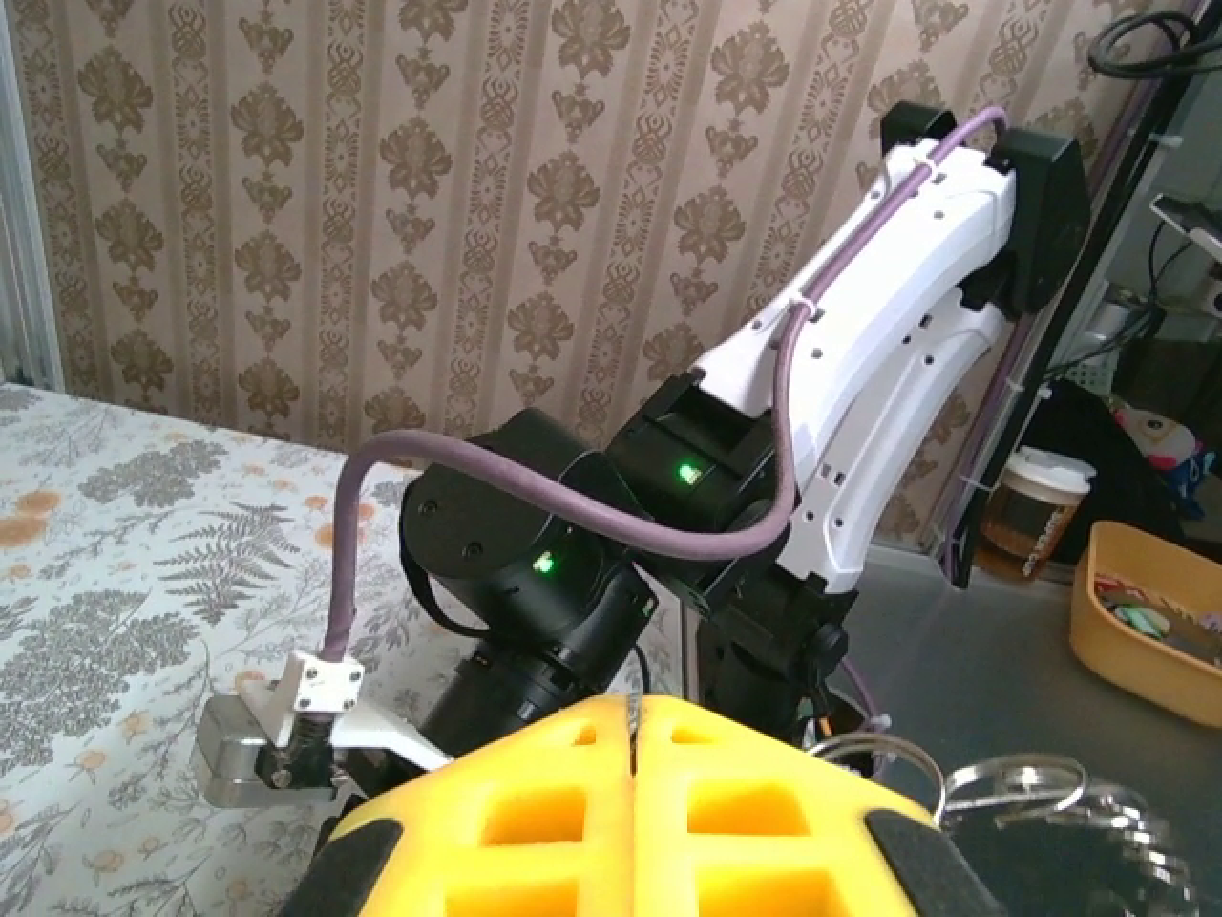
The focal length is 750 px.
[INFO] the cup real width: 0.080 m
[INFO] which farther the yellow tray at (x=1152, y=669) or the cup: The cup
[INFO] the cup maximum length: 0.141 m
